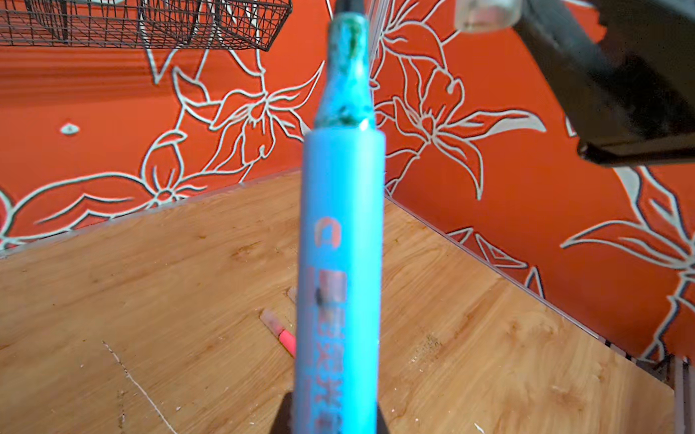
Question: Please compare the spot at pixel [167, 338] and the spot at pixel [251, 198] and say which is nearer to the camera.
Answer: the spot at pixel [167, 338]

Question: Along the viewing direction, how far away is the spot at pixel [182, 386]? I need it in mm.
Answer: 342 mm

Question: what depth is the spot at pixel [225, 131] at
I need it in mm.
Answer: 608 mm

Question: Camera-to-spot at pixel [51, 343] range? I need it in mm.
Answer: 337 mm

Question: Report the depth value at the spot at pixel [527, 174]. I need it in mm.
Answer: 650 mm

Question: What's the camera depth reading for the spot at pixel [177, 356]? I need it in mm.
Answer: 365 mm

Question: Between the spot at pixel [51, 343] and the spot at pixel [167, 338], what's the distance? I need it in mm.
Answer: 115 mm

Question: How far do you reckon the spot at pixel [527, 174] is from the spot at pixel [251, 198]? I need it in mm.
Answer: 517 mm

